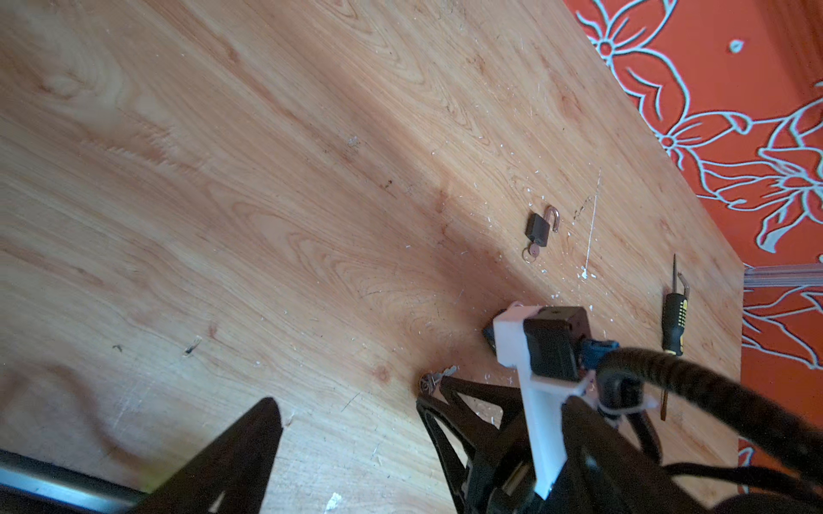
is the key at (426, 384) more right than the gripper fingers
yes
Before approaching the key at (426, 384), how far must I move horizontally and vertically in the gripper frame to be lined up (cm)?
It's 1 centimeter right and 14 centimeters down in the gripper's frame.
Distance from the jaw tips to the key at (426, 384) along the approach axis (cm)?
Around 13 centimeters forward.
